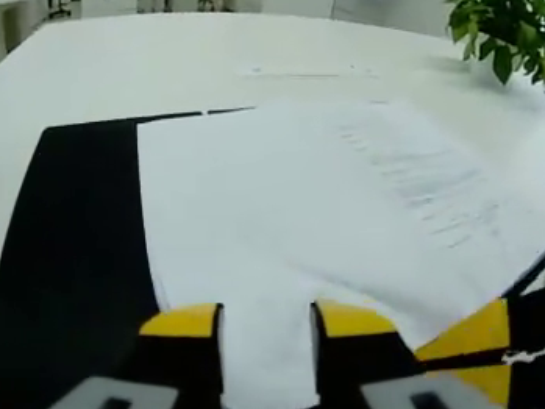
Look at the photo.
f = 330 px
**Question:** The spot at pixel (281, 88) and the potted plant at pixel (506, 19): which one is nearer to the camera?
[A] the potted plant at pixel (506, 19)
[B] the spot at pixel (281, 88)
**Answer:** B

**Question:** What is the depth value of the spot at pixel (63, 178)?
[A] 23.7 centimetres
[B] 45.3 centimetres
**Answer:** A

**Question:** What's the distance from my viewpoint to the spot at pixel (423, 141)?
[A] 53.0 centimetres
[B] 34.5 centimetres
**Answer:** B

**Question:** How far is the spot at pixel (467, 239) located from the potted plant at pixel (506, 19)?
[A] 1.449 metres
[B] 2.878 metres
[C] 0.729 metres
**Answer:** C

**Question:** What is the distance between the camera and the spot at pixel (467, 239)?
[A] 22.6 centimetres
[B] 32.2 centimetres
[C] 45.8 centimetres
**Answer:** A

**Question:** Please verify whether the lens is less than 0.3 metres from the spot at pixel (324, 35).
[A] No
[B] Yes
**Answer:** A

